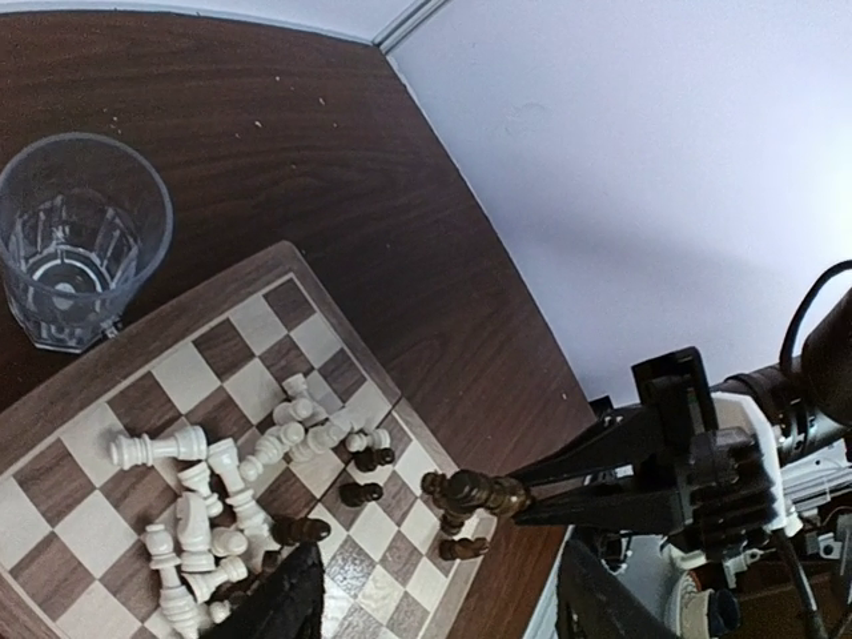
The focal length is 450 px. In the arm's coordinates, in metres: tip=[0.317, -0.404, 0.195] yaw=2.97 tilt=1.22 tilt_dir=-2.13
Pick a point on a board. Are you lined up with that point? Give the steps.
Board: pixel (75, 513)
Where the gripper would land if lowered vertically: (219, 568)
Gap right in the picture ≈ -0.073 m
Gap up in the picture ≈ 0.006 m
Picture right, in the arm's axes = (cos(yaw), sin(yaw)) = (cos(2.97), sin(2.97)) = (-0.985, 0.171)
Picture up, in the arm's axes = (-sin(yaw), cos(yaw)) = (-0.171, -0.985)
Move = gap right × picture right + gap up × picture up = -0.073 × (-0.985, 0.171) + 0.006 × (-0.171, -0.985) = (0.071, -0.018) m
Target = tip + move = (0.317, -0.404) + (0.071, -0.018) = (0.388, -0.422) m
Distance to move = √(0.071² + (-0.018)²) = 0.073 m
Lined up (within 0.02 m)? 0.073 ≥ 0.02, so no
